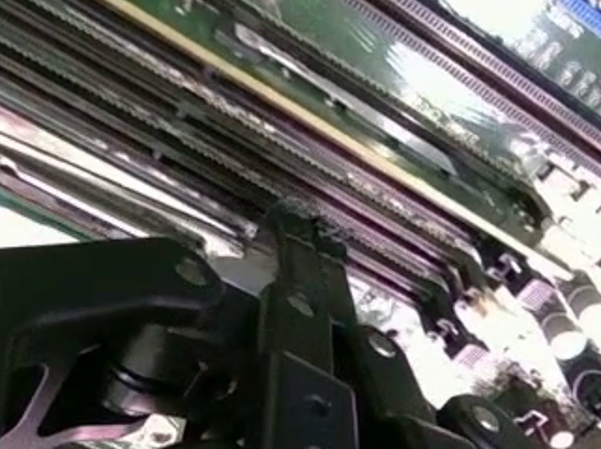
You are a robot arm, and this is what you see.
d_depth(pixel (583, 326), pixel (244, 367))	7 cm
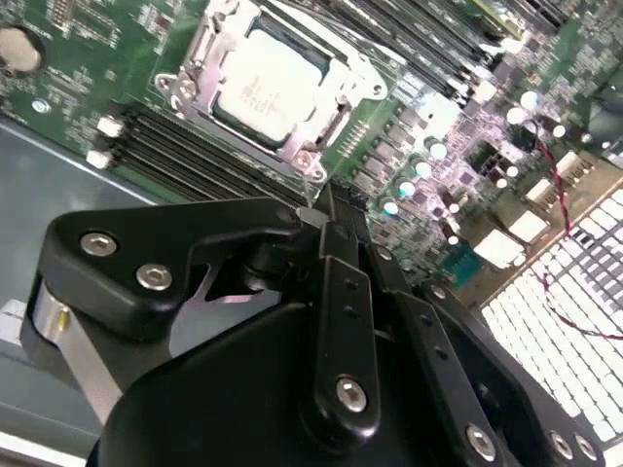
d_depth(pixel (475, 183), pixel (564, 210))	4 cm
